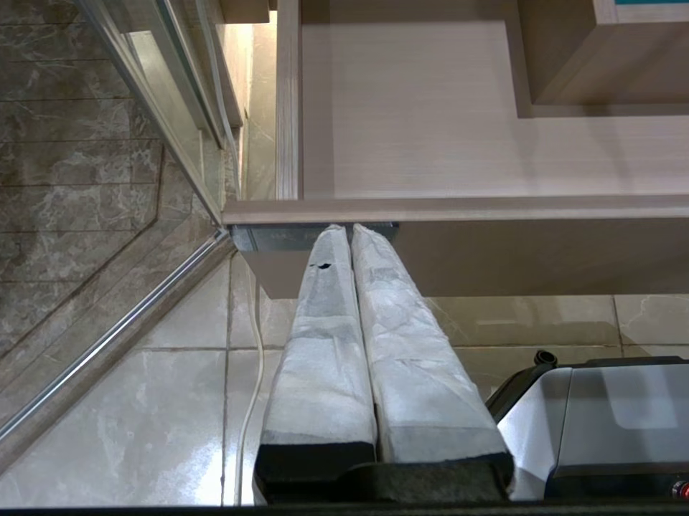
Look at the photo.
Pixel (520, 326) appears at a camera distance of 0.706 metres.
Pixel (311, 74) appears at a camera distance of 0.502 metres.
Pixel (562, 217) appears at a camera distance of 0.280 metres.
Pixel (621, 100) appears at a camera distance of 0.514 metres.
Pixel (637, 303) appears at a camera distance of 0.727 metres.
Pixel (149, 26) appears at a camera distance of 0.431 metres.
